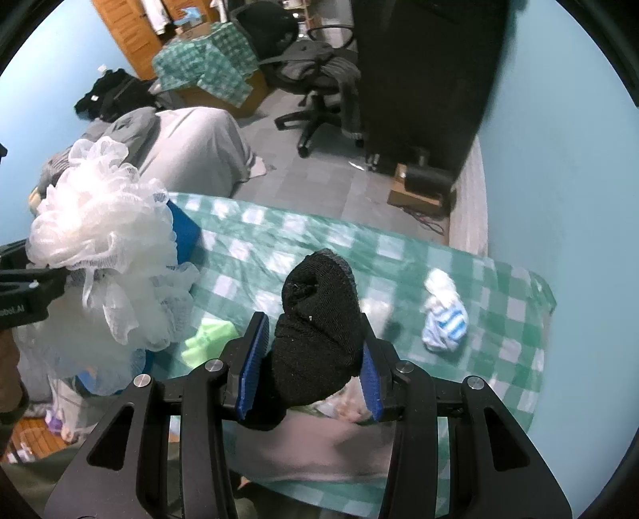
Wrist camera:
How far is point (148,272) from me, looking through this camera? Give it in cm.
Roughly 14.3 centimetres

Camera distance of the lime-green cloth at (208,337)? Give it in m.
Roughly 0.304 metres

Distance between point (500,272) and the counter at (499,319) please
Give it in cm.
Roughly 6.8 centimetres

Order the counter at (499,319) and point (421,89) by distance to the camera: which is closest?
The counter at (499,319)

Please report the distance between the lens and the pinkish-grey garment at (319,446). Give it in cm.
Roughly 19.6 centimetres

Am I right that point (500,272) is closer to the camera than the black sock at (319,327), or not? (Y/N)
N

